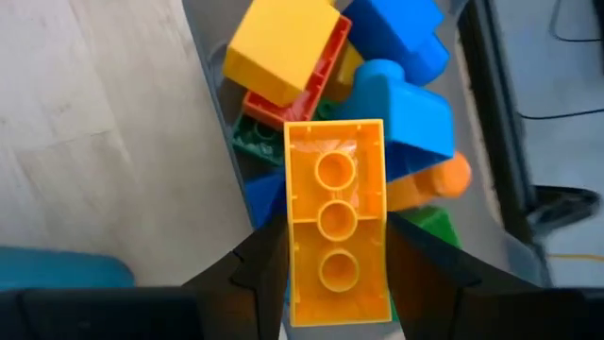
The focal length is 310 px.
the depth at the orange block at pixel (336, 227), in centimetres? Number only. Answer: 9.9
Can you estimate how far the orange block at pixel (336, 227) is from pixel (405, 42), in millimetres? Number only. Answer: 98
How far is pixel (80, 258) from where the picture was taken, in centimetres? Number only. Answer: 15.6
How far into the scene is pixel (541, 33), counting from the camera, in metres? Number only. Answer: 1.460
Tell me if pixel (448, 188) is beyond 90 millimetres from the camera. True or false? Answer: true
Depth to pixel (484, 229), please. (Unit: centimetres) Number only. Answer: 25.2
